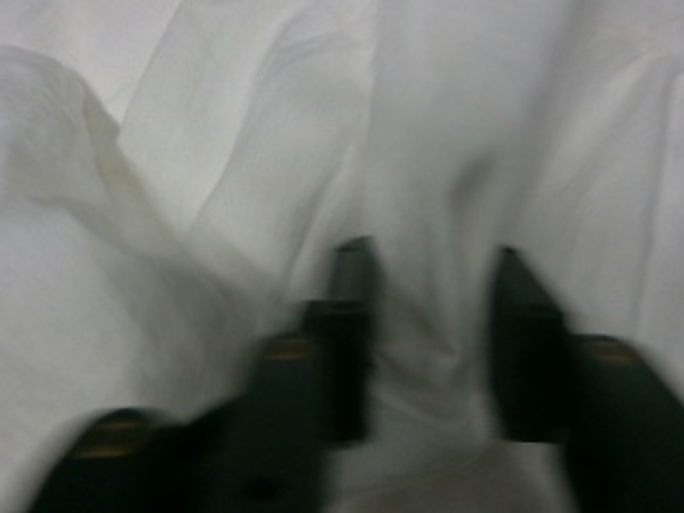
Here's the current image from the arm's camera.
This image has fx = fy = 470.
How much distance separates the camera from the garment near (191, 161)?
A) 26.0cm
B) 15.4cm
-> B
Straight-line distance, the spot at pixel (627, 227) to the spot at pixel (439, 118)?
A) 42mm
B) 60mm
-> B
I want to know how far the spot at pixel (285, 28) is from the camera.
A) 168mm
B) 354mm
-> A
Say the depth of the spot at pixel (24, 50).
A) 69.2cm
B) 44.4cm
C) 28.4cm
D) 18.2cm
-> D
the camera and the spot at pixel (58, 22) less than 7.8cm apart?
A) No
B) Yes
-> A
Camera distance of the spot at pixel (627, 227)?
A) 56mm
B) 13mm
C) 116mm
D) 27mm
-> C
